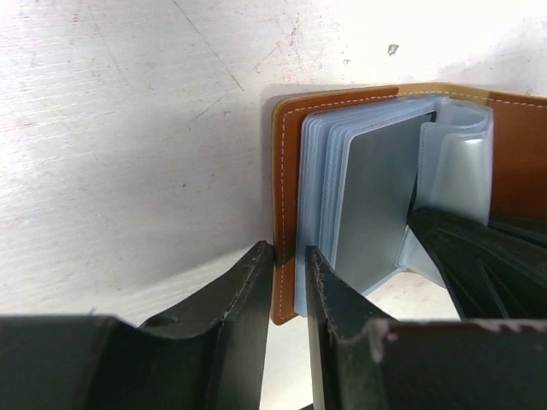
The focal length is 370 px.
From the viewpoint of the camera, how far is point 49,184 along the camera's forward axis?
0.118 metres

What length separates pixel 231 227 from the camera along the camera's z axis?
15.1 cm

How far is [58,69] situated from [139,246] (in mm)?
64

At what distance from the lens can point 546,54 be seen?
0.562ft

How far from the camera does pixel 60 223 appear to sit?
0.125m

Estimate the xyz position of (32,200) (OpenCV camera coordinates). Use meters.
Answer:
(-0.074, -0.001, 0.118)

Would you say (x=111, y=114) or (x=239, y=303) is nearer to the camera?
(x=239, y=303)

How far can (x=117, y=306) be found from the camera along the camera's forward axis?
149 mm

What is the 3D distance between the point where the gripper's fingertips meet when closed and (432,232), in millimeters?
63

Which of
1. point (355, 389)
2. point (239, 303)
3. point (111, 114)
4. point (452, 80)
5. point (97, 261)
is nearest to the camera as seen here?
point (355, 389)

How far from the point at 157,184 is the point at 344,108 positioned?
0.073m

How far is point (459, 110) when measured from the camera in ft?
0.470

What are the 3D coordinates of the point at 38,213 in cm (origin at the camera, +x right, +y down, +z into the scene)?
(-7.3, 0.3, 12.1)

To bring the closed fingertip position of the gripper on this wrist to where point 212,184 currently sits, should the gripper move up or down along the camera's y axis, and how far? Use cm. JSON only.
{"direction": "up", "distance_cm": 2.6}

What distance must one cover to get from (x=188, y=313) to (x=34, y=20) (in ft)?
0.272

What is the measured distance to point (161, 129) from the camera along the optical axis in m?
0.122

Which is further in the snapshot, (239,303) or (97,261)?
(97,261)

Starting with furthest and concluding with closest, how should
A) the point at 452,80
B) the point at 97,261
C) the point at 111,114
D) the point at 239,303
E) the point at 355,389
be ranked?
the point at 452,80 > the point at 97,261 > the point at 111,114 > the point at 239,303 > the point at 355,389

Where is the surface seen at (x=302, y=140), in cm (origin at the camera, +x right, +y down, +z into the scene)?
(1.1, -2.4, 13.7)

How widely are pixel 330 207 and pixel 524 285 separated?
0.075m

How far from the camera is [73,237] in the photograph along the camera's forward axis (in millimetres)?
129

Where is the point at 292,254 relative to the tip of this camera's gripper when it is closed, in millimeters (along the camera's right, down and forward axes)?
(3, 3, 13)

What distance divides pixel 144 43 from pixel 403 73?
0.318ft

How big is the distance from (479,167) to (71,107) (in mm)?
141

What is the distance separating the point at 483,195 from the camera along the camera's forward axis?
142mm

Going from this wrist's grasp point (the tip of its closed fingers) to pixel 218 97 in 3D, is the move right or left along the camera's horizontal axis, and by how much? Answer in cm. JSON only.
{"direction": "left", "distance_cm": 2.4}

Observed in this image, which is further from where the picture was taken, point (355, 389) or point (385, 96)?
point (385, 96)
